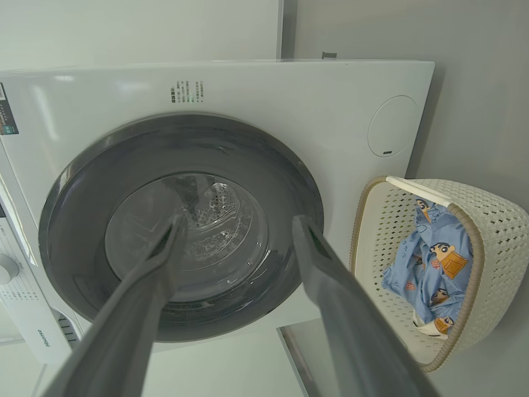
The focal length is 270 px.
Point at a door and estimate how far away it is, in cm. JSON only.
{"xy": [81, 220], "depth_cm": 39.0}
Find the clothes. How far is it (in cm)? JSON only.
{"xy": [428, 265], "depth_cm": 42.1}
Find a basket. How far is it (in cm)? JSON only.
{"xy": [506, 231], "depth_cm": 30.6}
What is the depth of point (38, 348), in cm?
55.2
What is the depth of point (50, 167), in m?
0.362
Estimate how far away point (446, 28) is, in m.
0.418
